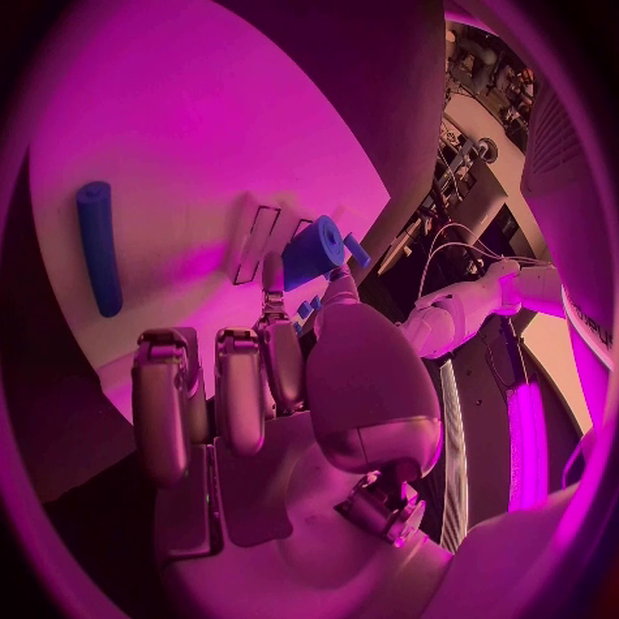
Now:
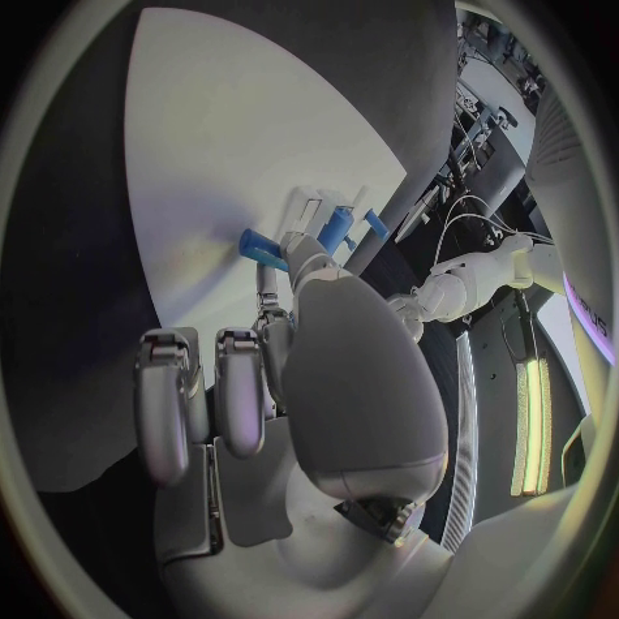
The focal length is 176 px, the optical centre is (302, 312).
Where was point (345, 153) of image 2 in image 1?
[315, 156]
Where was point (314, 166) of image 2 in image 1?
[271, 166]
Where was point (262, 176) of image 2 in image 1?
[192, 173]
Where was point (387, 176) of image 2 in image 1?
[370, 199]
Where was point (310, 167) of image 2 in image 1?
[265, 167]
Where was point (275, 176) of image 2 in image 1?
[212, 174]
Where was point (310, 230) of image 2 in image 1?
[273, 250]
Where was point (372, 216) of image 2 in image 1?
[352, 242]
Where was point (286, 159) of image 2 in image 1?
[226, 152]
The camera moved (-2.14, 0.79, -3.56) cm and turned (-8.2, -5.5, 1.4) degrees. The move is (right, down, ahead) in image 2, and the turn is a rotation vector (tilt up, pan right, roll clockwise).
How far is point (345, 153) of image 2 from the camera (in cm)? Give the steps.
Same point in image 1: (315, 156)
Lens distortion: too large to triangulate
Depth by eye ≈ 12.6 cm
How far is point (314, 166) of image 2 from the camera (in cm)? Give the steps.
Same point in image 1: (271, 166)
Lens distortion: too large to triangulate
Depth by eye ≈ 11.6 cm
